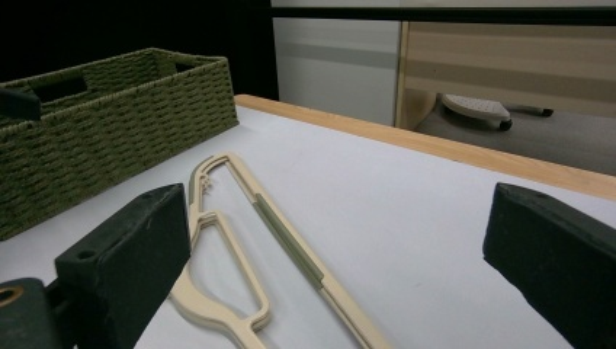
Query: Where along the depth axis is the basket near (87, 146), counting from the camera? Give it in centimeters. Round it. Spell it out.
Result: Forty-one centimetres
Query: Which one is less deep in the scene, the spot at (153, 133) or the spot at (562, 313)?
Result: The spot at (562, 313)
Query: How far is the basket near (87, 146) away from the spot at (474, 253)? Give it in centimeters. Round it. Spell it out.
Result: Forty-seven centimetres
